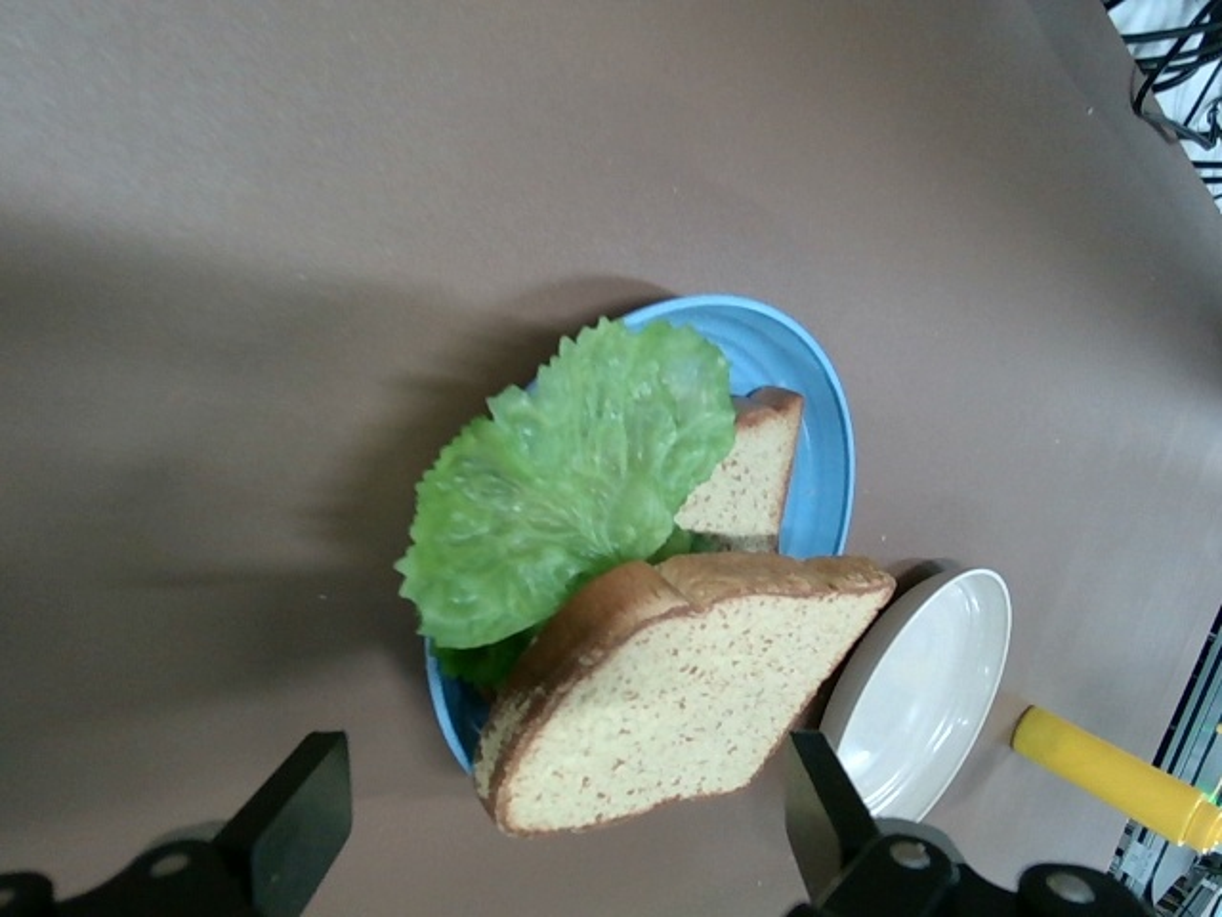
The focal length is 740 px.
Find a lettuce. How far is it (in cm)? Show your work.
Position in the image: (558, 488)
Opposite edges: (416, 604), (720, 354)
Size in pixels = √((720 - 416)² + (604 - 354)²) = 394 px
Actual size ≈ 10.5 cm
Depth = focal length · actual size / size in pixels = 740 · 10.5 / 394 = 19.7 cm
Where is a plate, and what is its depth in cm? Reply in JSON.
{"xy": [766, 344], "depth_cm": 27.7}
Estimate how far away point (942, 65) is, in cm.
32.1
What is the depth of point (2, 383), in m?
0.155
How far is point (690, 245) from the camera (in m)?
0.262
